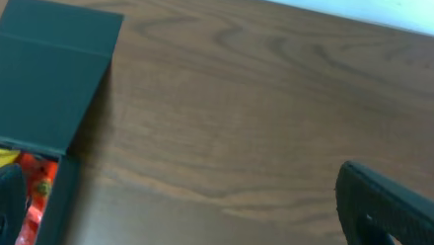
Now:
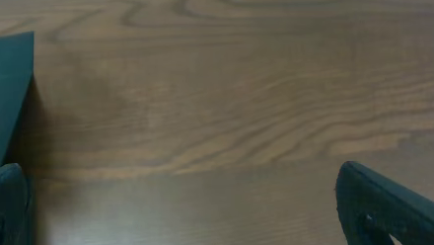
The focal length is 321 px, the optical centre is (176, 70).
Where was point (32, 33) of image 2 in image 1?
[121, 16]
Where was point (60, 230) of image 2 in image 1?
[96, 228]
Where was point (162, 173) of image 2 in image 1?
[213, 206]
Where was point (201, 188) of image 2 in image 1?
[248, 236]
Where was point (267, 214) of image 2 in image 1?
out of view
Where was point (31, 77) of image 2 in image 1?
[109, 61]
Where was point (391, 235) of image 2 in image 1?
on the gripper
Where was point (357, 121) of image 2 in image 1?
hidden
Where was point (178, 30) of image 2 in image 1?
[267, 67]
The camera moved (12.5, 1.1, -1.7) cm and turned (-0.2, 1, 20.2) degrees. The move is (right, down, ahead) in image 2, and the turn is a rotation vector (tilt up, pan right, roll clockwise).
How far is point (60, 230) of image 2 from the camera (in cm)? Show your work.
Match in image 1: (96, 228)
Lens distortion: small
With the camera's turn undone = (96, 228) rotated by (0.2, -1, -20.2) degrees = (150, 246)
Shift in x = 150 - 60 = 90 px
Pixels from centre = 150 - 176 = -26 px
Depth = (focal length · move right - pixels from centre · move ahead) / shift = (321 · 12.5 - (-26) · (-1.7)) / 90 = (4012.5 - 44.2) / 90 = 3968.3 / 90 = 44.1 cm
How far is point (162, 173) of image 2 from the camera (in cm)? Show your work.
Match in image 1: (213, 206)
Lens distortion: small
With the camera's turn undone = (213, 206) rotated by (0.2, -1, -20.2) degrees = (252, 184)
Shift in x = 252 - 162 = 90 px
Pixels from centre = 252 - 176 = 76 px
Depth = (focal length · move right - pixels from centre · move ahead) / shift = (321 · 12.5 - 76 · (-1.7)) / 90 = (4012.5 - (-129.2)) / 90 = 4141.7 / 90 = 46.0 cm
